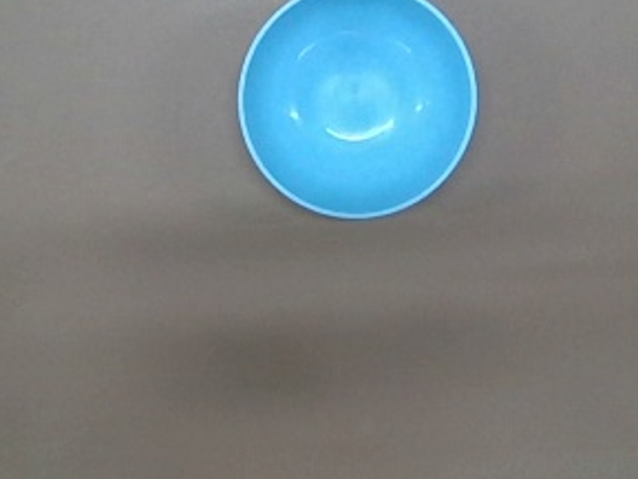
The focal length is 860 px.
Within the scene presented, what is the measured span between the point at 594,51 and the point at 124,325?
34.7cm

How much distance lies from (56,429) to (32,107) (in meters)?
0.22

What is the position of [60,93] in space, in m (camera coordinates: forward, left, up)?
(0.532, 0.162, 0.092)

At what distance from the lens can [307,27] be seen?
49.7 cm

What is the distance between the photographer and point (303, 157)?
522 millimetres

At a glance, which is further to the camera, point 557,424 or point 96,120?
point 557,424

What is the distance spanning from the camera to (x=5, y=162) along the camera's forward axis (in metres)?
0.54

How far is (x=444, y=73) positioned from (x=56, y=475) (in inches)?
14.67

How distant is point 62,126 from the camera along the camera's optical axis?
1.760ft

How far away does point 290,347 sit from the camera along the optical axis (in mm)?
568

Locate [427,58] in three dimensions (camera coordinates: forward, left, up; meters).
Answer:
(0.502, -0.064, 0.107)

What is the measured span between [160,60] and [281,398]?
0.768 ft

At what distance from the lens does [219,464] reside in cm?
58.6

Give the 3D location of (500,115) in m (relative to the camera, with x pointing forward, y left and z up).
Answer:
(0.534, -0.113, 0.078)

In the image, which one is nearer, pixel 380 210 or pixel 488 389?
pixel 380 210

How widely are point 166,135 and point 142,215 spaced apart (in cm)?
5.4

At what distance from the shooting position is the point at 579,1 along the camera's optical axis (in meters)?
0.52

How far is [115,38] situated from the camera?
525mm

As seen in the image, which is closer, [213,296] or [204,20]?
[204,20]

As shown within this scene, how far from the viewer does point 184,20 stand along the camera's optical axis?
0.52 m

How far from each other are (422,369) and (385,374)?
0.03 metres
